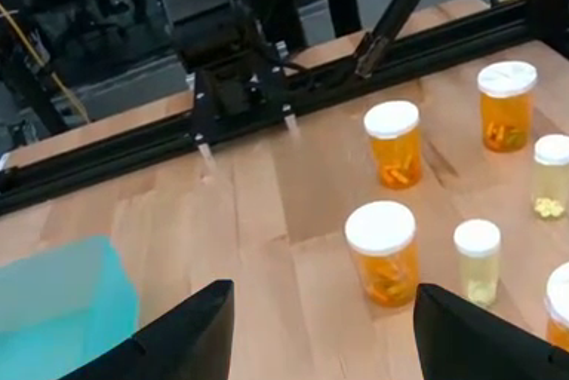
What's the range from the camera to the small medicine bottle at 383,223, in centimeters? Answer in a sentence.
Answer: The z-distance from the camera to the small medicine bottle at 383,223 is 32 cm.
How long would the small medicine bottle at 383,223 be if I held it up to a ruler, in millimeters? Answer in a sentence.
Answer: A ruler laid along the small medicine bottle at 383,223 would read about 76 mm.
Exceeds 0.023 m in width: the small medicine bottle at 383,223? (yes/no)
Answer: yes
